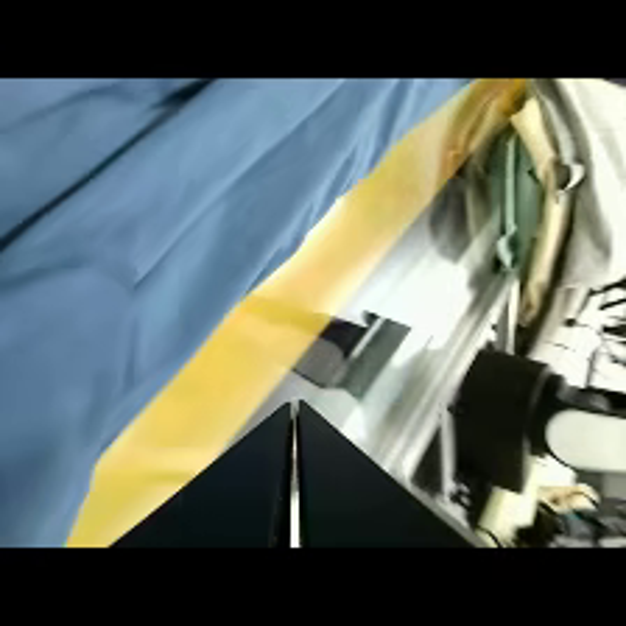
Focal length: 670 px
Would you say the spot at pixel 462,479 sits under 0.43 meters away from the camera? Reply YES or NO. NO.
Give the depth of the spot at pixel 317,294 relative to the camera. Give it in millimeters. 431 millimeters.
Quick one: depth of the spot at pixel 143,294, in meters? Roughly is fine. 0.28 meters.
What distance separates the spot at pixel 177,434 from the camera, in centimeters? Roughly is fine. 34 centimeters.
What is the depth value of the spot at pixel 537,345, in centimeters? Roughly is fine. 83 centimeters.
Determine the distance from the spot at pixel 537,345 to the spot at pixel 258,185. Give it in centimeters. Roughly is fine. 60 centimeters.
